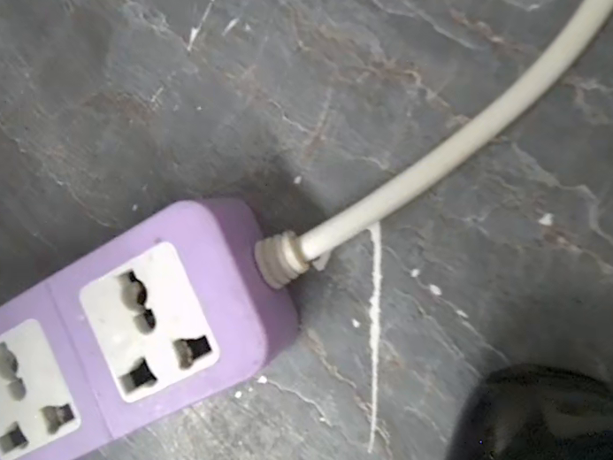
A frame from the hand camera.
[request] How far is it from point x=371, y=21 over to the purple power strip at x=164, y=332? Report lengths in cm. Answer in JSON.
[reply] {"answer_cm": 10.0}
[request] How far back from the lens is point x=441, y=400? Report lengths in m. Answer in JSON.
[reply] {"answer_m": 0.175}
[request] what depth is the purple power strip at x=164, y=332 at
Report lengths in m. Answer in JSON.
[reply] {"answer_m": 0.161}
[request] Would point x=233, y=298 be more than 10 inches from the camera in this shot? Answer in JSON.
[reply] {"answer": false}
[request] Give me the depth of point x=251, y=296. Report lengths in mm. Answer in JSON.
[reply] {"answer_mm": 156}
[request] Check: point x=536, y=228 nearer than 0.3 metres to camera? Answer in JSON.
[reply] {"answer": true}
